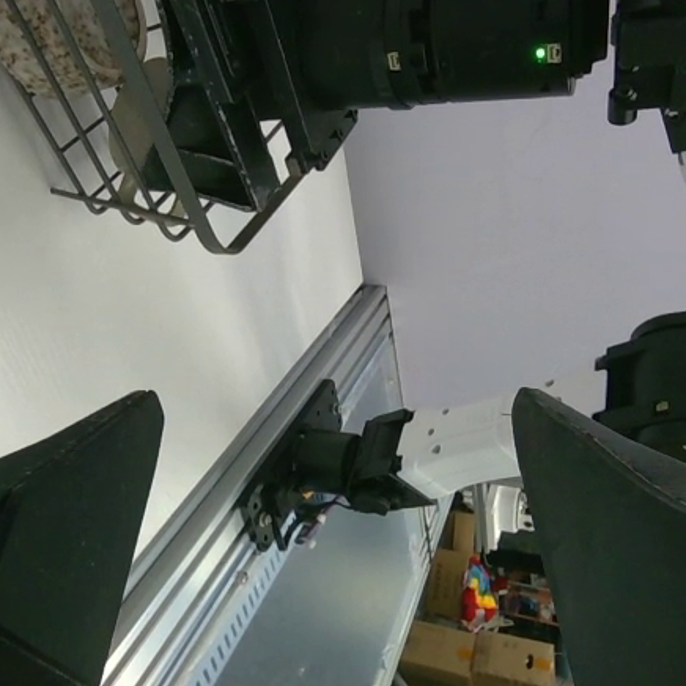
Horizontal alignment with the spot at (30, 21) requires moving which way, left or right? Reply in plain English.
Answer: Looks like left.
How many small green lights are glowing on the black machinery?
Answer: There is one glowing green light.
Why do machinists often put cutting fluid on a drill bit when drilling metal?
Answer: It cools and lubricates the bit, so it cuts more cleanly and lasts longer.
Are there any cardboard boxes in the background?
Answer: Yes, near the bottom right.
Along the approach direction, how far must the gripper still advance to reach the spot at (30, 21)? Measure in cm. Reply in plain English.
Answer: 20.2 centimetres from the fingertips.
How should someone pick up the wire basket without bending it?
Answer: Grip its thick rim gently.
